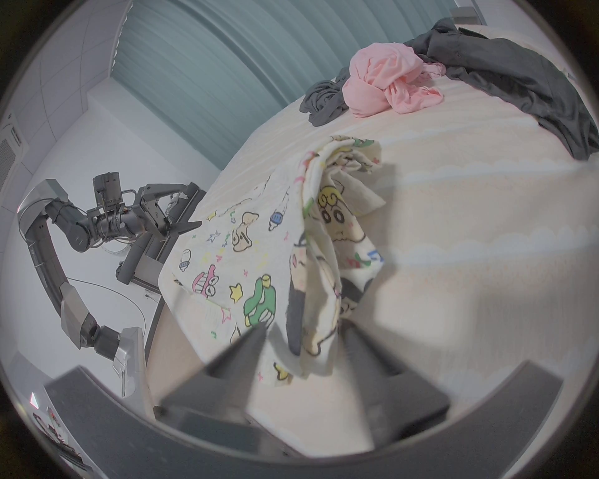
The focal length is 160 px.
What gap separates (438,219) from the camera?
0.093 m

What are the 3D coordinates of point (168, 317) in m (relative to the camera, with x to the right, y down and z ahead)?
(-1.804, 1.062, 1.712)

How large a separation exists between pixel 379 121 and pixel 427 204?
18.4 cm

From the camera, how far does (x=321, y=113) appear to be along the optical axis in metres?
0.298

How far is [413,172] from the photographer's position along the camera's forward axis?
12.4 cm

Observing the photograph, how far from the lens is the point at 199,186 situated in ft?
6.824

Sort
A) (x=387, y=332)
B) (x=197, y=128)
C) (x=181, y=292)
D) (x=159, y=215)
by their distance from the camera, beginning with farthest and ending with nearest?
1. (x=197, y=128)
2. (x=181, y=292)
3. (x=159, y=215)
4. (x=387, y=332)

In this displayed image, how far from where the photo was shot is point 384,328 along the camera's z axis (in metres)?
0.082

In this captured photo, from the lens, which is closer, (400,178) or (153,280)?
(400,178)

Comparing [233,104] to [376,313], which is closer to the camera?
[376,313]

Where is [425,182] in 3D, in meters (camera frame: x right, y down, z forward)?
(0.108, -0.049, 0.112)

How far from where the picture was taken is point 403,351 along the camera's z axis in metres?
0.069

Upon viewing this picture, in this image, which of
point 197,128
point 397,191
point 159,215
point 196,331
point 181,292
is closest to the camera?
point 397,191

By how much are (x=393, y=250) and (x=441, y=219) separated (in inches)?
1.68

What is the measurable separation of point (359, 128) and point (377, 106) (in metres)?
0.055

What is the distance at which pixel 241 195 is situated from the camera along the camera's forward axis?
39.0 centimetres

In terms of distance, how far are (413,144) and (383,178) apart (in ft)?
0.199

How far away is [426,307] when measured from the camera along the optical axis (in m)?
0.073

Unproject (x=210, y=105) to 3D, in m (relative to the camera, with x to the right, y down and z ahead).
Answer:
(-1.017, -1.545, 1.369)

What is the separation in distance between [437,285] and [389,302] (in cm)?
3.1

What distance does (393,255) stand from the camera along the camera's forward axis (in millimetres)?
103

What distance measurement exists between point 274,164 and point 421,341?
1.324 feet

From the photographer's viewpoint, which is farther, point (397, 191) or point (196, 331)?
point (196, 331)
